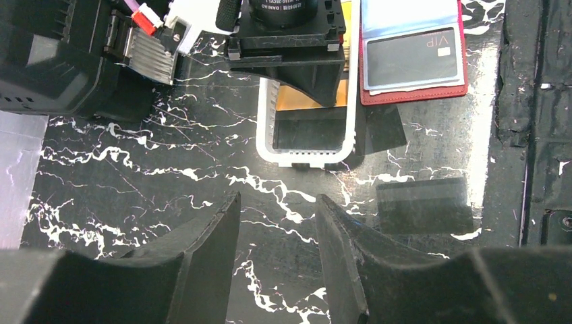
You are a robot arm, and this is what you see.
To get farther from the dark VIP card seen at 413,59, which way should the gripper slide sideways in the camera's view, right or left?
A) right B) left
B
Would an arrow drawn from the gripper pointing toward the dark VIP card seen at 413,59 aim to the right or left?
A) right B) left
A
